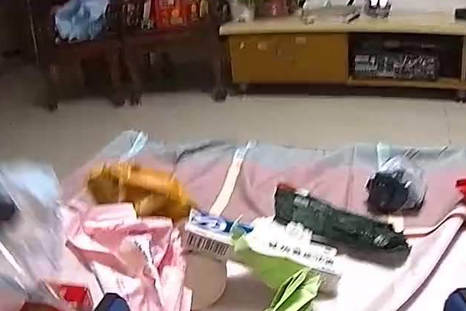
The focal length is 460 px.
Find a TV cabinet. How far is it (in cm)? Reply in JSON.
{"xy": [357, 50], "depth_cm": 223.7}
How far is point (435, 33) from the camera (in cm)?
210.0
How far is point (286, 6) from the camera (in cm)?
235.7
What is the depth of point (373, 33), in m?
2.198
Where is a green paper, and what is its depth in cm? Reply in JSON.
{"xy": [290, 303], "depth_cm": 33.7}
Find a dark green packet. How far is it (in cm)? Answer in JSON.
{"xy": [342, 225], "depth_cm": 43.4}
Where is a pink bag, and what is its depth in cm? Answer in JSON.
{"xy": [141, 266], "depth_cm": 32.8}
